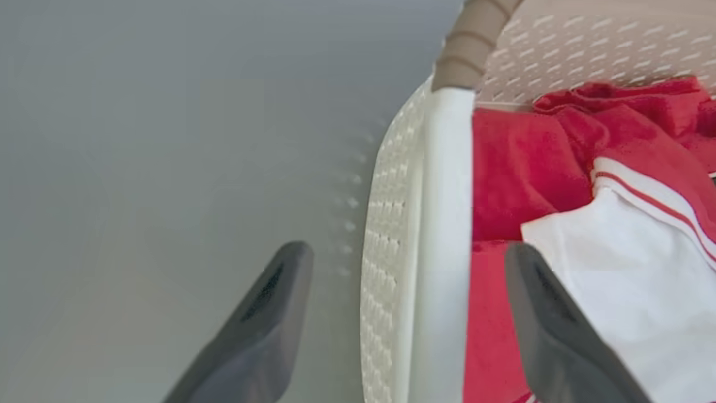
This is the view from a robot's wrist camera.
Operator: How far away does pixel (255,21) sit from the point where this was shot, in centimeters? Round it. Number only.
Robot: 25
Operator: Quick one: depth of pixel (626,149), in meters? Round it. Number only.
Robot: 0.19
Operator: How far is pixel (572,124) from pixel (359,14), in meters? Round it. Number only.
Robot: 0.12
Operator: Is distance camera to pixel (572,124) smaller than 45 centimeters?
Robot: Yes
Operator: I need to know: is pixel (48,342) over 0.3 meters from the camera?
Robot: No
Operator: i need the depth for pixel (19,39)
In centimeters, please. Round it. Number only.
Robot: 23
